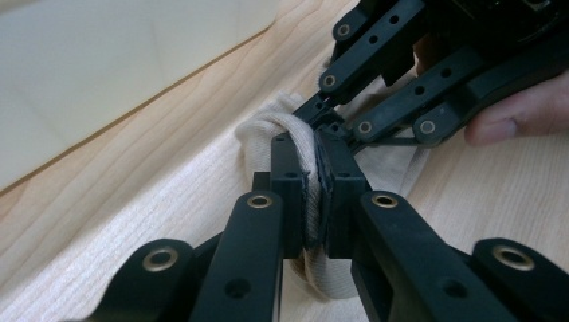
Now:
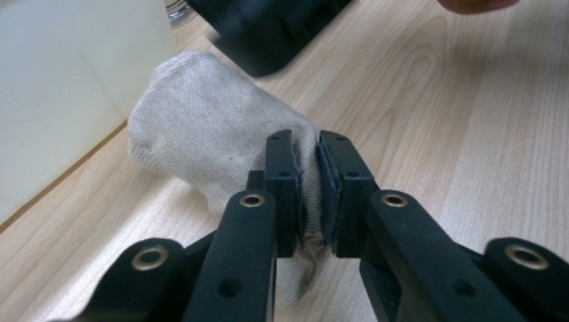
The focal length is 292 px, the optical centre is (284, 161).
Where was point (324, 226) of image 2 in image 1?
on the gripper
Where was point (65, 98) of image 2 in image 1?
[218, 13]
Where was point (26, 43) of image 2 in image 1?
out of view
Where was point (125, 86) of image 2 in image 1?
[247, 18]
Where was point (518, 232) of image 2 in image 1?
[513, 173]
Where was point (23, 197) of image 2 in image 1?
[168, 81]
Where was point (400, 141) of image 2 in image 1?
hidden
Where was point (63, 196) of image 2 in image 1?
[190, 89]
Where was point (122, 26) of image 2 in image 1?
out of view
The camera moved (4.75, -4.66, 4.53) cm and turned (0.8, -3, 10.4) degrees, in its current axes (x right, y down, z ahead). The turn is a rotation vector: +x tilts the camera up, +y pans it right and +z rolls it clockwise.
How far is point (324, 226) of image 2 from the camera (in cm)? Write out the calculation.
Match in image 1: it moves with the camera, so can't triangulate
Depth ≈ 8.0 cm
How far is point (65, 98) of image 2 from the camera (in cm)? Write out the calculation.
Match in image 1: (218, 13)
Lens distortion: small
With the camera's turn undone = (218, 13) rotated by (-0.8, 3, -10.4) degrees = (210, 33)
Disparity in x = 210 − 65 = 145 px
Pixels from centre = 210 − 284 = -74 px
Depth = (focal length × move right − pixels from centre × move ahead) / disparity = (292 × 4.75 − (-74) × 4.53) / 145 = (1387 − (-335.22)) / 145 = 1722.22 / 145 = 11.9 cm
